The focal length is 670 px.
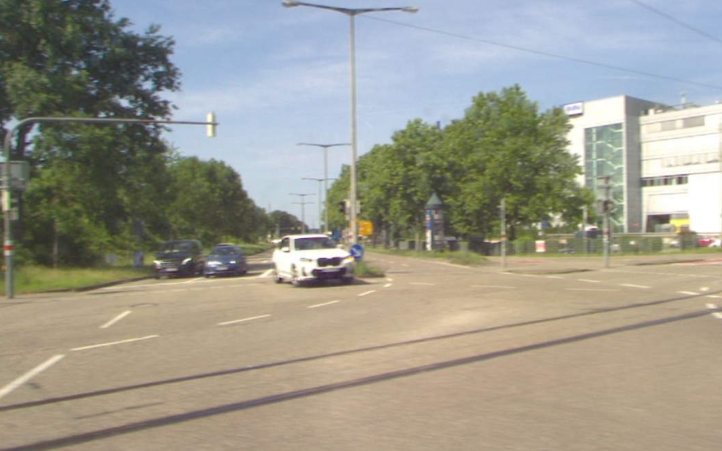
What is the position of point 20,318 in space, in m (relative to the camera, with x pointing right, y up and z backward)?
(-7.11, -1.88, -14.10)

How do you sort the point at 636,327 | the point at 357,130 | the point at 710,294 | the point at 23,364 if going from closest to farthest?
the point at 23,364 < the point at 636,327 < the point at 710,294 < the point at 357,130

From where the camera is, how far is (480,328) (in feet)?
35.3

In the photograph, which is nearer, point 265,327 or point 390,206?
point 265,327

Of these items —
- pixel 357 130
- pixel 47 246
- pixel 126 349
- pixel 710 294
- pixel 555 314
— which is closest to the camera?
pixel 126 349

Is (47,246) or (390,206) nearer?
(47,246)

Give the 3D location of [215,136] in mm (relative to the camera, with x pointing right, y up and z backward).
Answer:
(-5400, 3180, -25112)

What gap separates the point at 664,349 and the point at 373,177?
234 ft

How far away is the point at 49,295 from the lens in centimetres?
2186

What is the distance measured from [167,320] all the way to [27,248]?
91.4 feet

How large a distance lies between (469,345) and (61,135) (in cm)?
2867

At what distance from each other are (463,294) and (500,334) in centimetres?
722

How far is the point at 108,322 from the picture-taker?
1284cm

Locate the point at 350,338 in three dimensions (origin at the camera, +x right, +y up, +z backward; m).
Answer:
(-0.16, -1.61, -9.91)

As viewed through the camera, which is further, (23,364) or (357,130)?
(357,130)

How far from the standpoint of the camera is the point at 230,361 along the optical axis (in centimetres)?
826

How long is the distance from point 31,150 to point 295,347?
35244mm

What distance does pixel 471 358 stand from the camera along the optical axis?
26.7 ft

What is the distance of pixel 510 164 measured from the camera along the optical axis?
2437 inches

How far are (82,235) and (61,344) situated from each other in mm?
42386

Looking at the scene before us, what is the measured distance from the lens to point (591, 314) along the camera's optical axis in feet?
40.7

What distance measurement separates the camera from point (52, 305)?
17725mm

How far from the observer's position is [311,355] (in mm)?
8567
